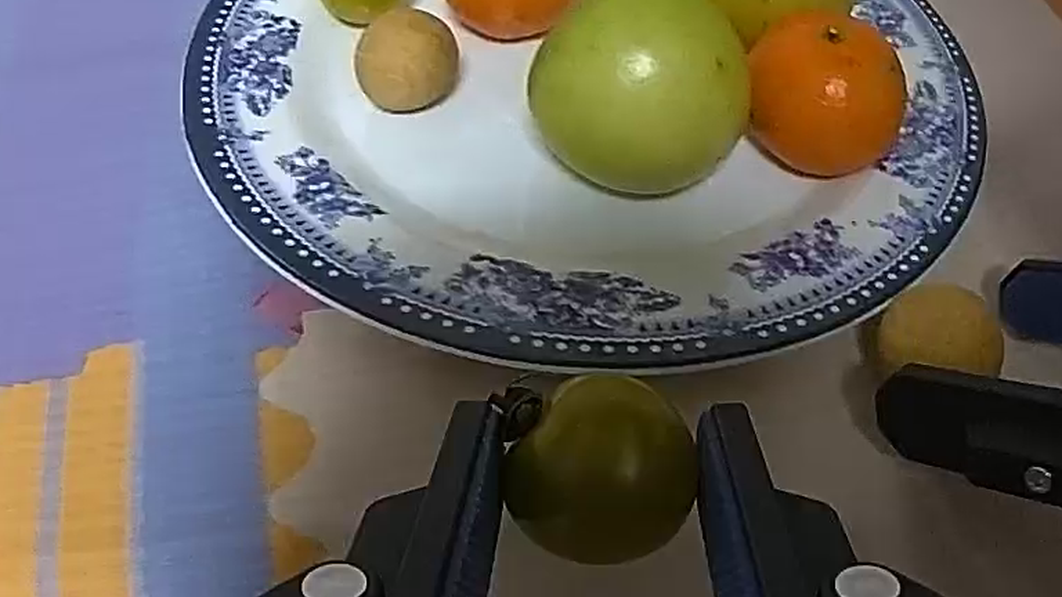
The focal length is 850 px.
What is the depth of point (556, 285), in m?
0.17
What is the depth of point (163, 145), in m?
0.20
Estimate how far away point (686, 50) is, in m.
0.18
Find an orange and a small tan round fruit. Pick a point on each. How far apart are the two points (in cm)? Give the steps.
Orange: at (827, 80), depth ≈ 19.2 cm
Small tan round fruit: at (404, 55), depth ≈ 20.4 cm
Difference across the image ≈ 10.2 cm
Depth difference = 20.4 - 19.2 = 1.2 cm
Straight-line distance = sqrt(difference across the image^2 + depth difference^2) = sqrt(10.2^2 + 1.2^2) = 10.3 cm
